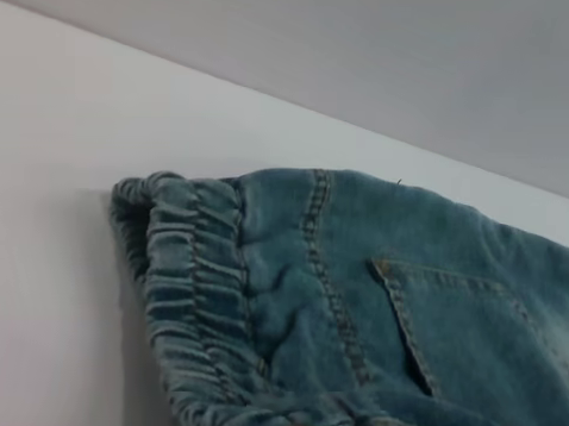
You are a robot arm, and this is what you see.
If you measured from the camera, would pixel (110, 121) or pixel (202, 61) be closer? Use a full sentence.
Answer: Between pixel (110, 121) and pixel (202, 61), the one that comes first in depth is pixel (110, 121).
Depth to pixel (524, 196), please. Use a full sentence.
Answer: Pixel (524, 196) has a depth from the camera of 55.9 cm.
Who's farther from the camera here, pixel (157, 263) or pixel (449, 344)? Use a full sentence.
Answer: For pixel (157, 263) versus pixel (449, 344), the deeper object is pixel (449, 344).
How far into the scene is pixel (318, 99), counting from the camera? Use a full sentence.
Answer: Pixel (318, 99) is at a depth of 45.9 cm.
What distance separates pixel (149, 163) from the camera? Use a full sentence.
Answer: Pixel (149, 163) lies at roughly 34.3 cm from the camera.
